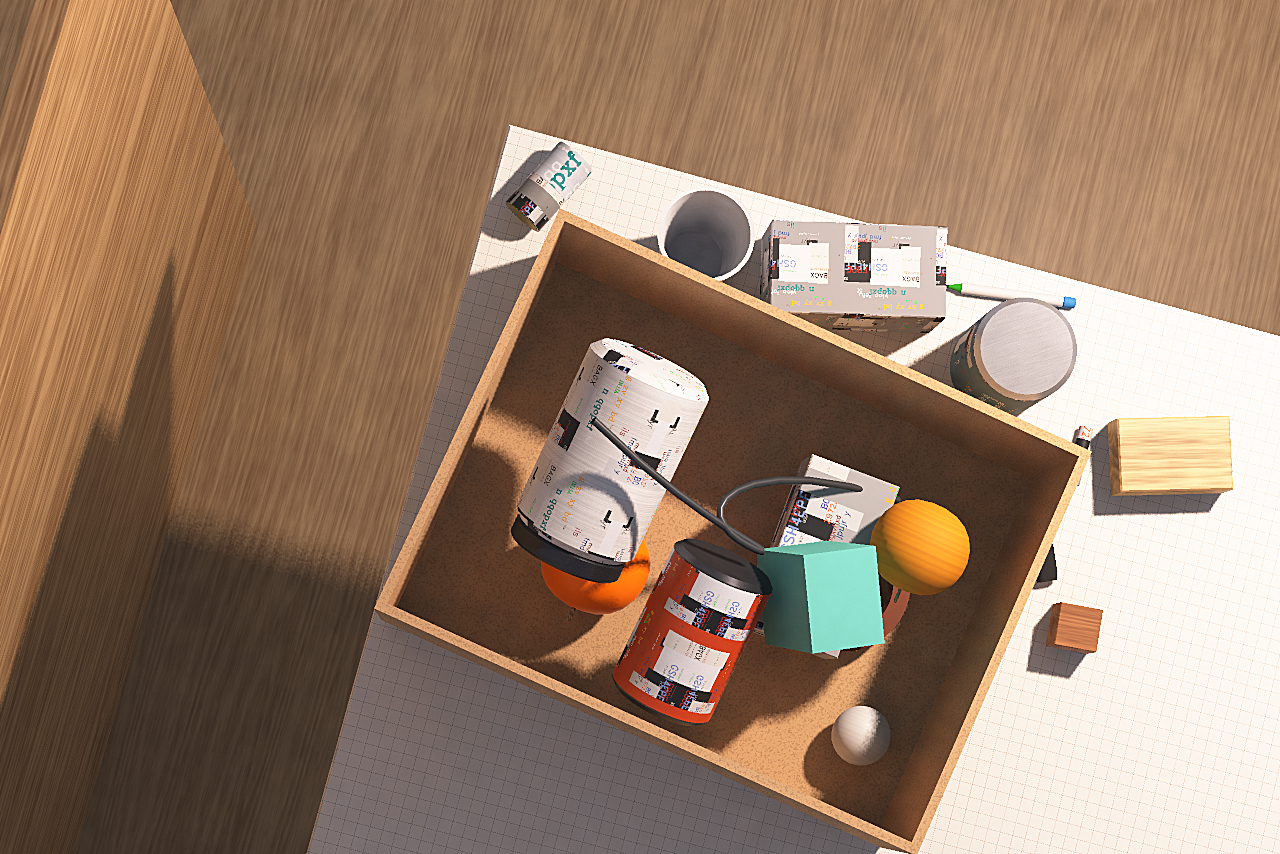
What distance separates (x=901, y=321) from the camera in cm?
211.5

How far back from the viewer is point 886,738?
2.097 meters

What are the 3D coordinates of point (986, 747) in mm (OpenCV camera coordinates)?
(254, 235, 2138)

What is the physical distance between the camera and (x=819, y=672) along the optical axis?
2134 mm

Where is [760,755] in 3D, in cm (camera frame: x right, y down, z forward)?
(8.8, 23.9, 212.4)

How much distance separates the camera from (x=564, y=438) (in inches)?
77.65

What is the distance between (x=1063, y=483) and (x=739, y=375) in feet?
0.899

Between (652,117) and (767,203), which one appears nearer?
(767,203)

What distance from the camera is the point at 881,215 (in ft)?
9.987

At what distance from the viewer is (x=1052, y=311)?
81.29 inches

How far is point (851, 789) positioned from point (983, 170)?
1.092m

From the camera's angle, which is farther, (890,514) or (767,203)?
(767,203)

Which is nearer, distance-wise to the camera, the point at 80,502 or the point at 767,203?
the point at 767,203

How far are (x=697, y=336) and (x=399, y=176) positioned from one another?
93.0 cm

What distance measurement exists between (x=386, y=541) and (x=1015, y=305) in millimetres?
1070

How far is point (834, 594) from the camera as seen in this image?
194.6cm

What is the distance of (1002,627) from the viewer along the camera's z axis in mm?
1987
